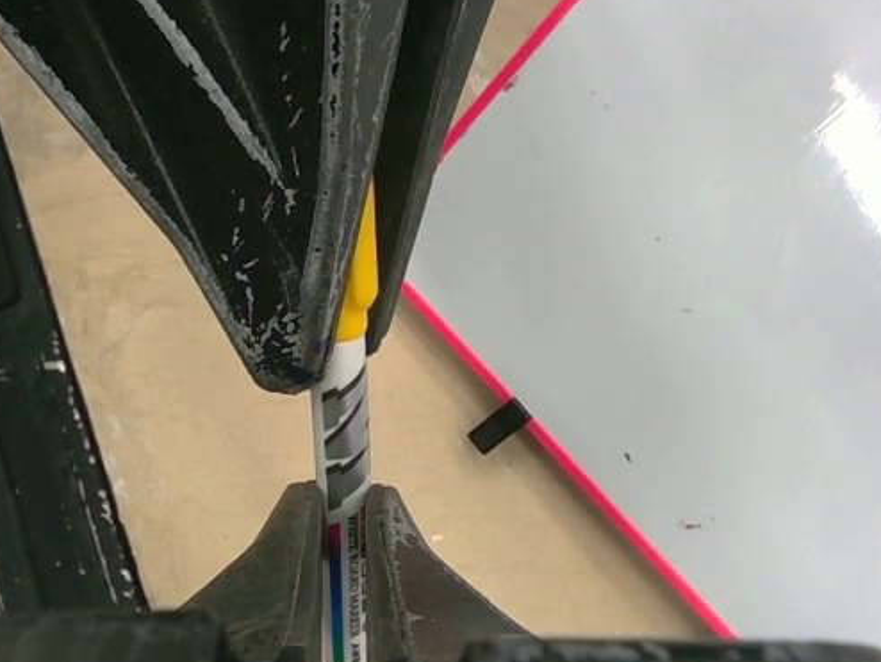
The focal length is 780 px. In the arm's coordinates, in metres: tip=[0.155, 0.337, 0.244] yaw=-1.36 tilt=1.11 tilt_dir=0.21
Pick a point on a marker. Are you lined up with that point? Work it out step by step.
Marker: at (341, 409)
Spot straight below the gripper: (353, 567)
Offset right in the image ≈ -0.001 m
Offset up in the image ≈ 0.015 m
Image right, in the arm's axes = (cos(yaw), sin(yaw)) = (cos(-1.36), sin(-1.36)) = (0.209, -0.978)
Image up, in the arm's axes = (-sin(yaw), cos(yaw)) = (0.978, 0.209)
Move = offset right × image right + offset up × image up = -0.001 × (0.209, -0.978) + 0.015 × (0.978, 0.209) = (0.014, 0.004) m
Goal = tip + move = (0.155, 0.337) + (0.014, 0.004) = (0.169, 0.341) m
Distance to move = √(0.014² + 0.004²) = 0.015 m
Lined up (within 0.02 m)? 0.015 < 0.02, so yes
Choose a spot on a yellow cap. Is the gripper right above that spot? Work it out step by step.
Yellow cap: at (362, 288)
Spot straight below the gripper: (353, 567)
Offset right in the image ≈ 0.003 m
Offset up in the image ≈ 0.031 m
Image right, in the arm's axes = (cos(yaw), sin(yaw)) = (cos(-1.36), sin(-1.36)) = (0.209, -0.978)
Image up, in the arm's axes = (-sin(yaw), cos(yaw)) = (0.978, 0.209)
Move = offset right × image right + offset up × image up = 0.003 × (0.209, -0.978) + 0.031 × (0.978, 0.209) = (0.031, 0.004) m
Goal = tip + move = (0.155, 0.337) + (0.031, 0.004) = (0.186, 0.341) m
Distance to move = √(0.031² + 0.004²) = 0.031 m
Lined up (within 0.02 m)? 0.031 ≥ 0.02, so no
